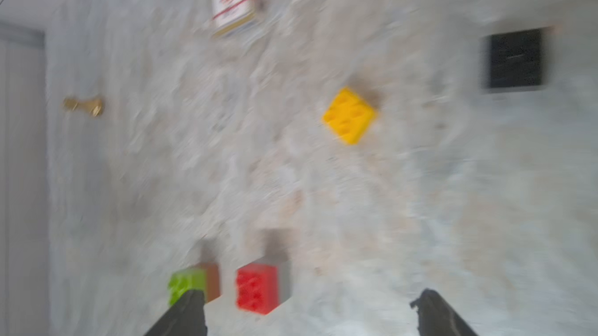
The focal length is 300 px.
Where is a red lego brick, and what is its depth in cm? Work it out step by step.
Pixel: (257, 296)
Endpoints: (237, 289), (278, 288)
Size in pixels = √((278 - 237)² + (289 - 288)²) = 41 px
Physical size ≈ 3.8 cm
Depth = focal length × physical size / size in pixels = 300 × 3.8 / 41 = 27.8 cm
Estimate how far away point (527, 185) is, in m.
0.192
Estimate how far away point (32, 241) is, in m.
0.584
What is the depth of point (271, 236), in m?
0.297
